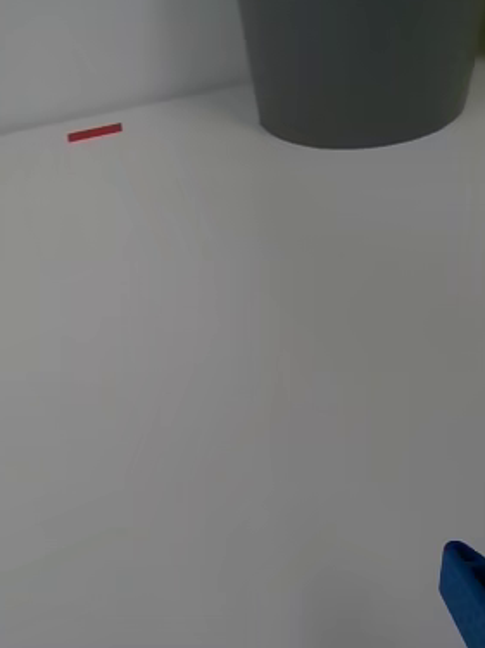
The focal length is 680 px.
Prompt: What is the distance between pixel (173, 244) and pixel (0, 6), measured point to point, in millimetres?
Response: 281 millimetres

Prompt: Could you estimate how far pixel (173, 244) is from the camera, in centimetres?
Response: 41.5 centimetres

